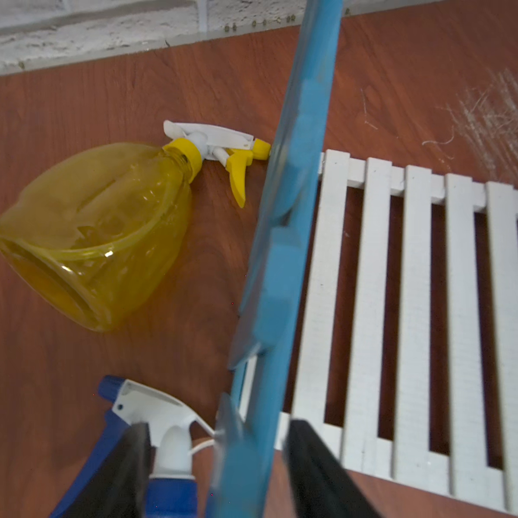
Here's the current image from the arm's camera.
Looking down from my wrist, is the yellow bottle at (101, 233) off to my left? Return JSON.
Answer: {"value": true}
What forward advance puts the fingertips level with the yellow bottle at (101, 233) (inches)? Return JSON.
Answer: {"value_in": 3}
